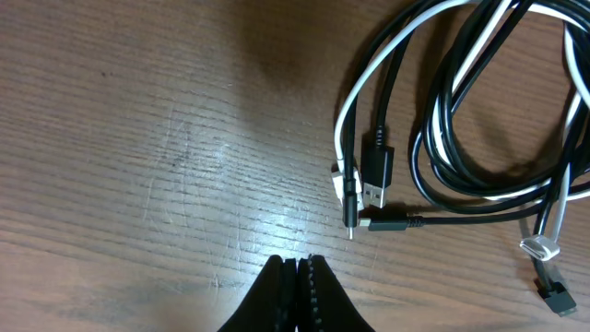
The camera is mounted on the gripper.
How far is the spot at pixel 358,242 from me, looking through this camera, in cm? 17.9 centimeters
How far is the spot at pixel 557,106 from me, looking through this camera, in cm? 15.8 centimeters
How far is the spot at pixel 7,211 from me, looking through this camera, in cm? 15.5 centimeters
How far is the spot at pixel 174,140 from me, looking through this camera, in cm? 14.9 centimeters
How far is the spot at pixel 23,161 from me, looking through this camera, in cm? 14.7 centimeters
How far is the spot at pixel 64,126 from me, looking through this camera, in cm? 14.2 centimeters
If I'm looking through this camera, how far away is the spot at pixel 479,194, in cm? 16.4 centimeters
